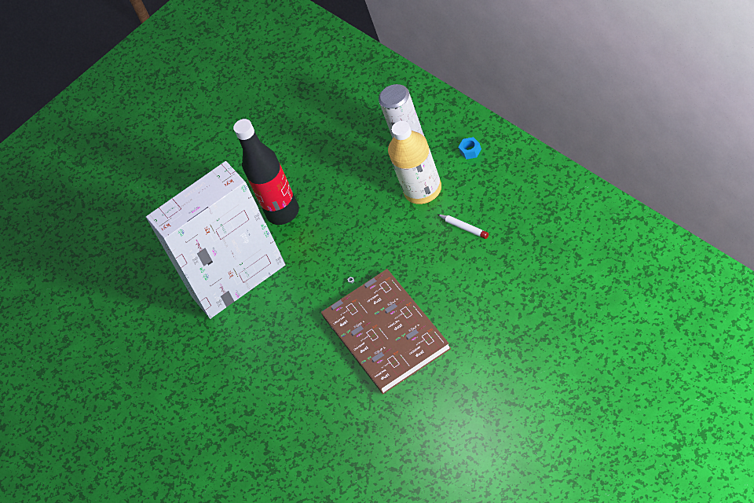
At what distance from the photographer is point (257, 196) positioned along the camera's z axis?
2.967m

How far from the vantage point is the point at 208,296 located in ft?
9.485

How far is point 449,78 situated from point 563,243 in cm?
102.9

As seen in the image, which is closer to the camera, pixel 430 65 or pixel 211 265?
pixel 211 265

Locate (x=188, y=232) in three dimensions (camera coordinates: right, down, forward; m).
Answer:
(-0.300, -0.031, 2.771)

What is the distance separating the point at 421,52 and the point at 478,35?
0.300 m

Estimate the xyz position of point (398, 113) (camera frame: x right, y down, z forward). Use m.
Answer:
(0.036, -0.232, 2.941)

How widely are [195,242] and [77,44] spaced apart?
2023mm

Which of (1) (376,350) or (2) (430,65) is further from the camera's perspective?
(2) (430,65)

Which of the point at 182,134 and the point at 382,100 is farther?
the point at 182,134

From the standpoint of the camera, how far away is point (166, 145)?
3189 millimetres

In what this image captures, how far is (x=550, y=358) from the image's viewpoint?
8.916 feet

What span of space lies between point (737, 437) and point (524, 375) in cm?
34.5

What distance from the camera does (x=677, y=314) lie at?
106.64 inches

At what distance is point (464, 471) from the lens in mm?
2638

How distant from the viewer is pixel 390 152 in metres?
2.888

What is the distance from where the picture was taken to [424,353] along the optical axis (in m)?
2.761
